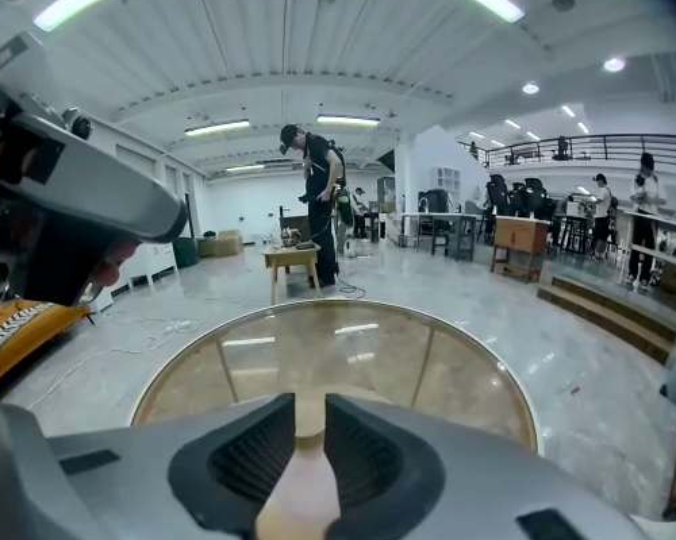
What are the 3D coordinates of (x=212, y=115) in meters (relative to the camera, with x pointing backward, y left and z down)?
(-2.795, 2.107, -2.827)

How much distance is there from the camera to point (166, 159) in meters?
3.462

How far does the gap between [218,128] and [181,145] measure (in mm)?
1416

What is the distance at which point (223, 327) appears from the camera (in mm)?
418

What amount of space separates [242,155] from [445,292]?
5.366 meters

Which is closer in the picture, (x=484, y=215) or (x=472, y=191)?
(x=484, y=215)

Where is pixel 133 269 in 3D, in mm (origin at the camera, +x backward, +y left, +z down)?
(-2181, 3032, -90)

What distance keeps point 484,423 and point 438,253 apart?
13.554ft

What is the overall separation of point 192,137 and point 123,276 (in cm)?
318.8

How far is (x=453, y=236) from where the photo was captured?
11.316ft

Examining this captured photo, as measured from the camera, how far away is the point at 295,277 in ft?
8.081

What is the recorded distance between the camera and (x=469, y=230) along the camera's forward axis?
3.290 m

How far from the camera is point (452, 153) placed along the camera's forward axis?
4580 millimetres

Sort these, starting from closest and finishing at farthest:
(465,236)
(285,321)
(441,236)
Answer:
1. (285,321)
2. (465,236)
3. (441,236)

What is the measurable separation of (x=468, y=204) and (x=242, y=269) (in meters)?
4.372

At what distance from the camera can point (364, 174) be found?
208.37 inches

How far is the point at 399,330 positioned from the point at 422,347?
0.224 ft

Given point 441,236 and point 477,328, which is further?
point 441,236

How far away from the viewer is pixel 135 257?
85.79 inches

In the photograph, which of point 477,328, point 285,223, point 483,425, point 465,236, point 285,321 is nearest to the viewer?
point 483,425

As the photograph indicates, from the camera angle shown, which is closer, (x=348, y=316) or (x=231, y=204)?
(x=348, y=316)

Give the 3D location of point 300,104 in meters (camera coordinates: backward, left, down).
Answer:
(-3.080, 0.573, -2.943)

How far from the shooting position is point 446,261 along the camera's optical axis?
3.186 m
